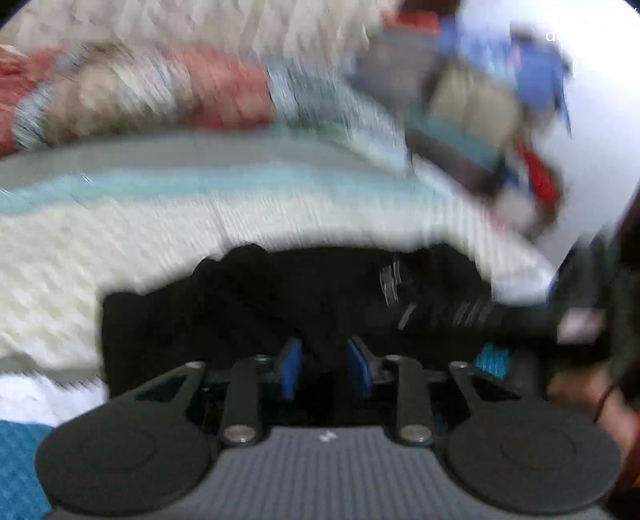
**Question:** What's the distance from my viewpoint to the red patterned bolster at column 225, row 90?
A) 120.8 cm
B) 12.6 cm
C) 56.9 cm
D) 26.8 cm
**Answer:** C

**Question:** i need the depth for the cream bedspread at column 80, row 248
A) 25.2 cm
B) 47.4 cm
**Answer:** A

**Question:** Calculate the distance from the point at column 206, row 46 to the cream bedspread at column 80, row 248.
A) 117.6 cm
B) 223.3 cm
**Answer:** A

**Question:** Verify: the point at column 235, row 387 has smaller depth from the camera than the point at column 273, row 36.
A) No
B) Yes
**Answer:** B

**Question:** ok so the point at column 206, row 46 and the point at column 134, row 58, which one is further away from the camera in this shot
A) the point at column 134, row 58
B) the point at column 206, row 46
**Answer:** B

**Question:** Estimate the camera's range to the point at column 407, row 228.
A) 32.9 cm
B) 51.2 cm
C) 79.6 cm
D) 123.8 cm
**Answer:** B

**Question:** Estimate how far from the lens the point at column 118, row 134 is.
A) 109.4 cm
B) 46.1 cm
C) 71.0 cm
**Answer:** B

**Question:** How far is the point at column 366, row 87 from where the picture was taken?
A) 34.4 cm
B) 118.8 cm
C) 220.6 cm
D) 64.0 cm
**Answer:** B

